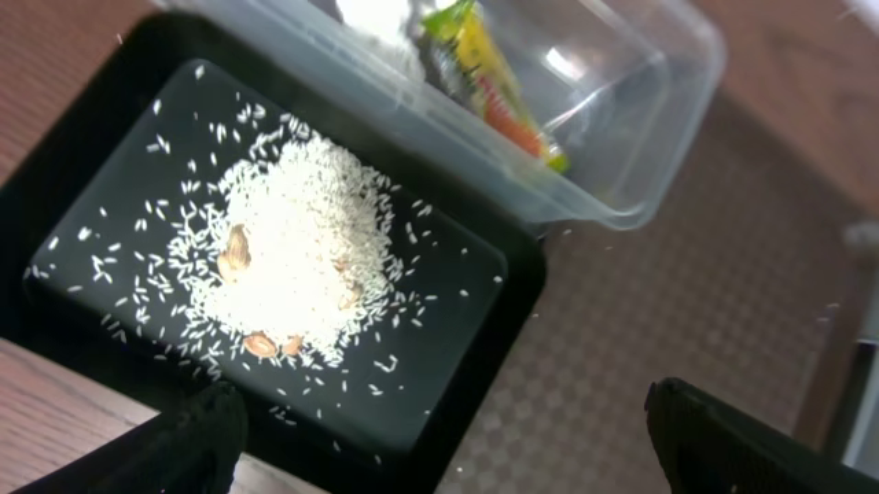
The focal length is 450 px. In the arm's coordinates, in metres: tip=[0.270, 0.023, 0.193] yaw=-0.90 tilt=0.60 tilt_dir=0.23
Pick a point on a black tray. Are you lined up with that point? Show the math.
Black tray: pixel (52, 196)
Spot straight below the gripper: (352, 322)
Offset right in the image ≈ -0.164 m
Offset up in the image ≈ 0.070 m
Image right, in the arm's axes = (cos(yaw), sin(yaw)) = (cos(-0.90), sin(-0.90)) = (0.622, -0.783)
Image up, in the arm's axes = (-sin(yaw), cos(yaw)) = (0.783, 0.622)
Move = offset right * image right + offset up * image up = -0.164 * (0.622, -0.783) + 0.070 * (0.783, 0.622) = (-0.047, 0.172) m
New position = tip + move = (0.270, 0.023) + (-0.047, 0.172) = (0.223, 0.195) m
Distance to move = sqrt((-0.047)^2 + 0.172^2) = 0.178 m
Lined up (within 0.02 m)? 0.178 >= 0.02, so no
